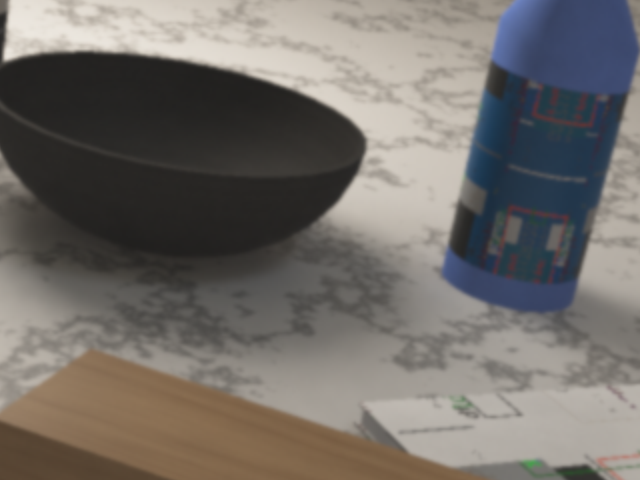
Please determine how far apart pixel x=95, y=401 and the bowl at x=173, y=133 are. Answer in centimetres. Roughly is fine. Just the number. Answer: 43
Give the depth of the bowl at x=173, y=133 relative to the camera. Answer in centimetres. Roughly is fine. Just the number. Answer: 84
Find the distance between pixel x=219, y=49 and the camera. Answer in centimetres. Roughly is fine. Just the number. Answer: 112
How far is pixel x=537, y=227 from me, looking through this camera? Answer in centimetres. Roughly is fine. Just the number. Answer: 75
